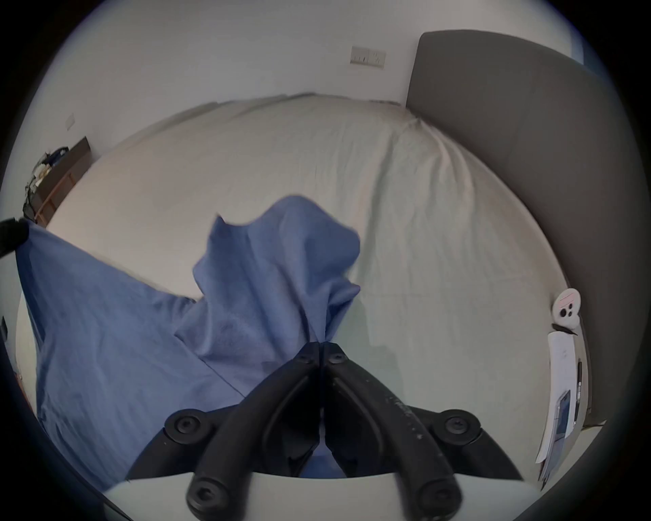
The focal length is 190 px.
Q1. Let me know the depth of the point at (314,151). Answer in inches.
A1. Estimated at 12.4in.

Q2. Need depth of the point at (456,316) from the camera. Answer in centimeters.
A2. Its depth is about 15.9cm.

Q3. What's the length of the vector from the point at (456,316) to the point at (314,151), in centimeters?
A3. Approximately 33.5cm.

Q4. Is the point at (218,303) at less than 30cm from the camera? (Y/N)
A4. Y.

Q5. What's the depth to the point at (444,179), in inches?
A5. Maybe 12.2in.

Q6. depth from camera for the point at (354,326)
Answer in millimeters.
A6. About 152mm.

